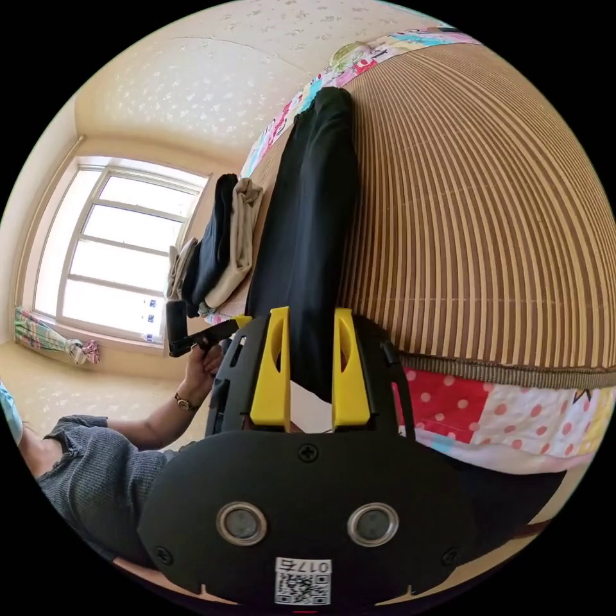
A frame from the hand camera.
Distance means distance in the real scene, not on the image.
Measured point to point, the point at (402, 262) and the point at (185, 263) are 76.2 cm apart.
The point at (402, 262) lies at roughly 12.0 cm from the camera.
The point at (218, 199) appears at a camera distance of 37.0 cm.
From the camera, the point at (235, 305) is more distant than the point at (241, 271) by 8.1 cm.
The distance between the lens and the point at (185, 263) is 61.1 cm.
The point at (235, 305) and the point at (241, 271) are 11.4 cm apart.
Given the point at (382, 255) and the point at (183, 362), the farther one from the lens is the point at (183, 362).
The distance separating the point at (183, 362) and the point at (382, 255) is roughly 190.0 cm.
